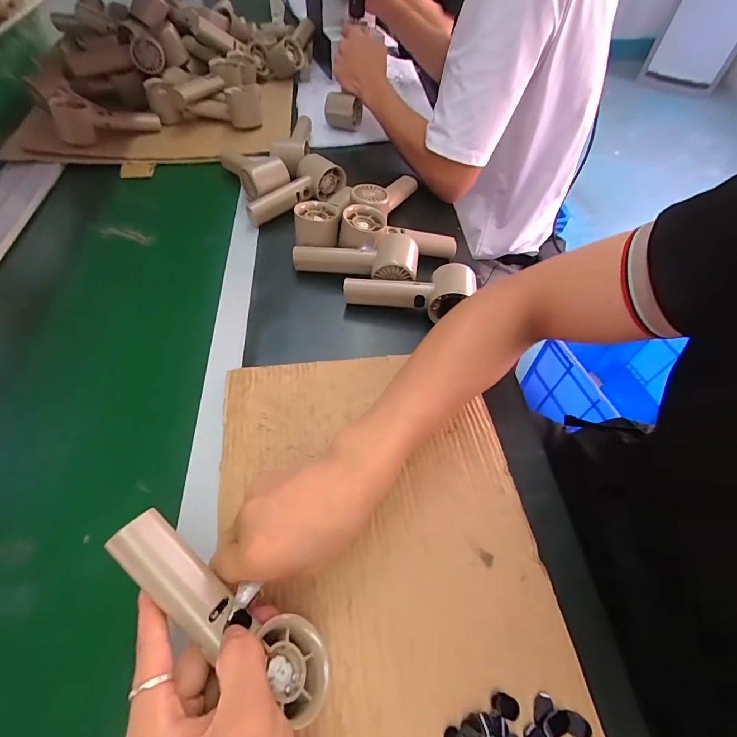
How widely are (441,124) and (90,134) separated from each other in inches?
21.78

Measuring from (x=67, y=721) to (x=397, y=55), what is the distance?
3.809ft

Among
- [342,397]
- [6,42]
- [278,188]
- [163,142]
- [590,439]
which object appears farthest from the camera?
[6,42]

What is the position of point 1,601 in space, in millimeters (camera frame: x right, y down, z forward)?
(-287, 182, 306)

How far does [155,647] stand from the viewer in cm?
22.4

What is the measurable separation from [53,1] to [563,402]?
63.53 inches

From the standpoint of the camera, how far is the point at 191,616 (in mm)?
237

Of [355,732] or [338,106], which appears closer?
[355,732]

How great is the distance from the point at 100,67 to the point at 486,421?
857 mm

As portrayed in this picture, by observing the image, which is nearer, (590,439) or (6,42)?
(590,439)

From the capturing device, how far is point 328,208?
517 mm

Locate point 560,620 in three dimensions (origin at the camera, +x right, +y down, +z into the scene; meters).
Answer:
(0.150, 0.197, 0.307)

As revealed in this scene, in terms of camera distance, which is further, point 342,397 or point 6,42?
point 6,42

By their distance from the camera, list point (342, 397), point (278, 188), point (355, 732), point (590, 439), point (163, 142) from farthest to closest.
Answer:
point (163, 142) → point (278, 188) → point (590, 439) → point (342, 397) → point (355, 732)

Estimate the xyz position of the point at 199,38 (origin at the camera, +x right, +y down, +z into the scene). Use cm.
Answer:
(-30.5, -59.3, 70.4)

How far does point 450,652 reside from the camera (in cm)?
29.6

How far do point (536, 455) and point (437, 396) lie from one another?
142mm

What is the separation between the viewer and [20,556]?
0.33 meters

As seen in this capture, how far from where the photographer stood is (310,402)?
0.41 m

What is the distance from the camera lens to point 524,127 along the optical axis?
617 mm

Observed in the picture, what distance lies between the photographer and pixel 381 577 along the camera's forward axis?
32.3cm

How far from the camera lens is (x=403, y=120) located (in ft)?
2.16

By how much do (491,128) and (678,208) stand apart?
0.34m
